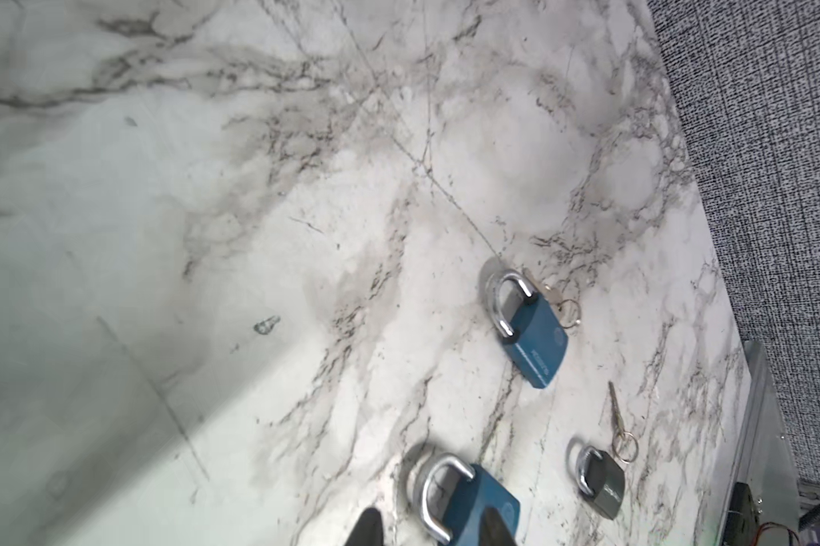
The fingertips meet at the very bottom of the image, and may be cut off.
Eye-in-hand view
Prompt: State the distance between the gripper fingertips and the padlock @ (478,493). Answer in a sentence.
Response: The Euclidean distance from the gripper fingertips to the padlock @ (478,493) is 8.5 cm.

Prompt: Depth to the silver shackle @ (509,274), please. Answer in a sentence.
Response: The silver shackle @ (509,274) lies at roughly 20.2 cm from the camera.

Prompt: Should the hand be moved left or right to match up with the silver shackle @ (509,274)? Answer in a sentence.
Response: Horizontally, the silver shackle @ (509,274) is offset from the gripper to the right.

